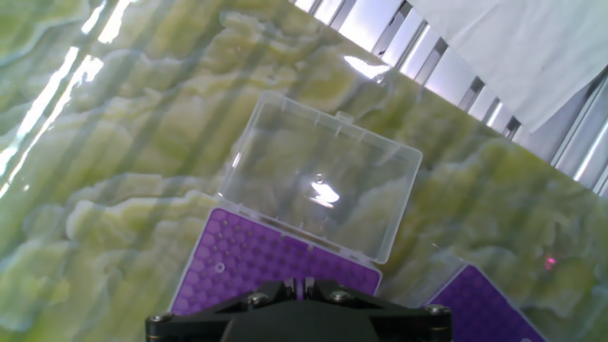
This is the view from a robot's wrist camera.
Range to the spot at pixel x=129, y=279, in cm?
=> 32.4
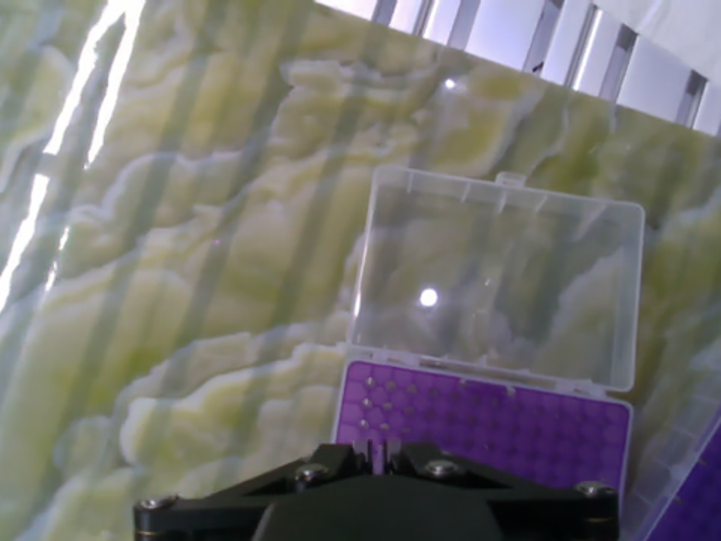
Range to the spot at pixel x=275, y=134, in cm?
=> 33.6
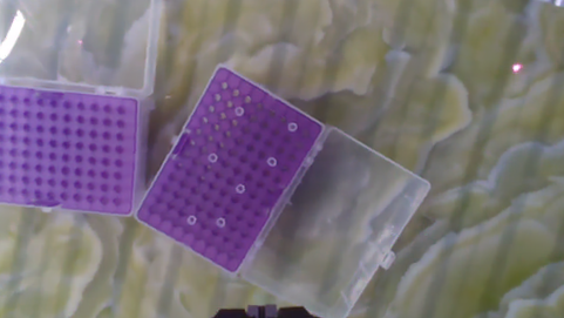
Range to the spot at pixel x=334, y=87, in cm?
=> 39.0
